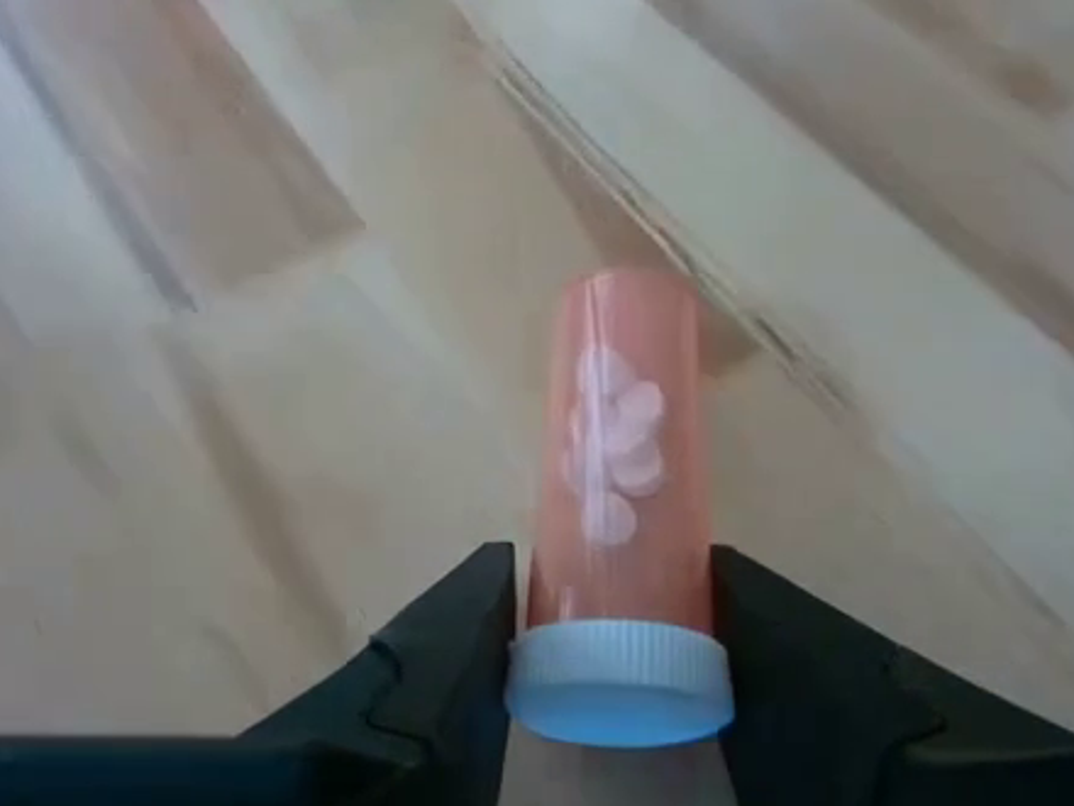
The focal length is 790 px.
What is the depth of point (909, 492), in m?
0.123
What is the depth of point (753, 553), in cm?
11.8
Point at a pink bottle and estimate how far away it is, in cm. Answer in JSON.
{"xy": [621, 685], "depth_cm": 8.3}
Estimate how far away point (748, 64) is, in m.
0.175
